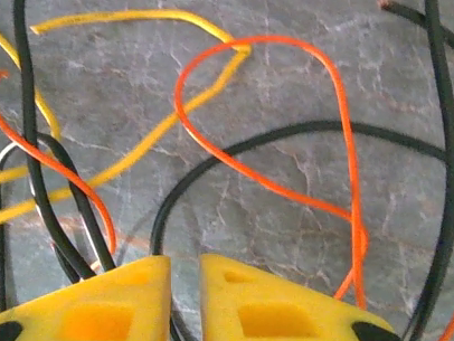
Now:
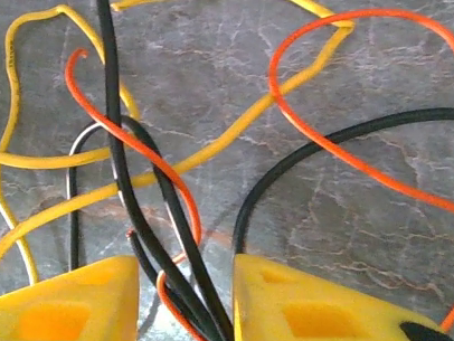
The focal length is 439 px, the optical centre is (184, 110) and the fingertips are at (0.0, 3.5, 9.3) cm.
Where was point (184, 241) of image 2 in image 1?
[98, 250]
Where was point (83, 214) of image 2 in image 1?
[8, 226]
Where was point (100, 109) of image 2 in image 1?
[19, 126]
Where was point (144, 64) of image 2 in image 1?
[66, 82]
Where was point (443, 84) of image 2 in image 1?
[326, 100]
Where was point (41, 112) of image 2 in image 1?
out of view
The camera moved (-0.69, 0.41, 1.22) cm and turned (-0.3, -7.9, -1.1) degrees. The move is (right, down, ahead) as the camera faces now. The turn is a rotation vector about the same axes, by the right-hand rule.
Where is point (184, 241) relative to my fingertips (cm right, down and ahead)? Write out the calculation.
Same point in image 1: (98, 250)
Lens distortion: small
Without the rotation = (98, 250) rotated by (0.3, 7.9, 1.1) degrees = (157, 244)
Parallax in x = 157 - 184 = -27 px
Pixels from centre = 157 - 184 = -27 px
Depth = (focal length * move right - pixels from centre * move ahead) / parallax = (439 * (-0.69) - (-27) * 1.22) / (-27) = (-302.91 - (-32.94)) / (-27) = -269.97 / (-27) = 10.0 cm
Right of the camera = (x - centre x) * depth / focal length = (184 - 184) * 10.0 / 439 = 0.0 cm
Down from the camera = (y - centre y) * depth / focal length = (241 - 110) * 10.0 / 439 = 3.0 cm
Offset = (right, down, depth) - fingertips = (0.0, 3.0, 10.0) - (0.0, 3.5, 9.3) = (0.0, -0.5, 0.7) cm
Between the fingers? maybe
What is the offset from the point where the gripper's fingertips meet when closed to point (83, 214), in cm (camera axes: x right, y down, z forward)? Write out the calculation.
Same point in image 1: (8, 226)
Lens distortion: small, but the parallax is too slight for a reliable depth
Estimated depth: about 15.5 cm
Right of the camera = (x - centre x) * depth / focal length = (83 - 184) * 15.5 / 439 = -3.6 cm
Down from the camera = (y - centre y) * depth / focal length = (214 - 110) * 15.5 / 439 = 3.7 cm
Offset = (right, down, depth) - fingertips = (-3.6, 3.7, 15.5) - (0.0, 3.5, 9.3) = (-3.6, 0.2, 6.2) cm
Between the fingers? no
